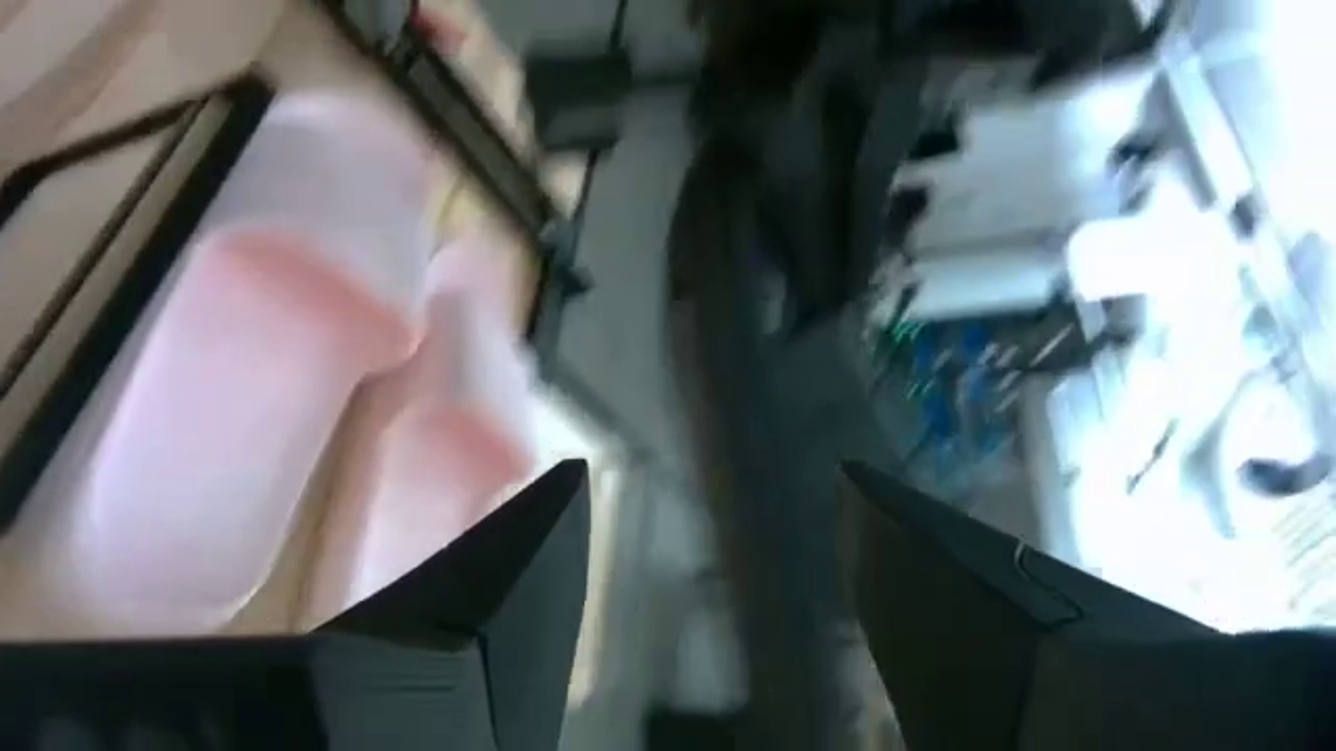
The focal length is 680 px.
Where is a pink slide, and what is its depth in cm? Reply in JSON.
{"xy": [284, 316], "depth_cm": 27.6}
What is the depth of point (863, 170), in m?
0.207
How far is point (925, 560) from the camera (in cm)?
7.6
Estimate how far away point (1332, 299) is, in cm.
315.6
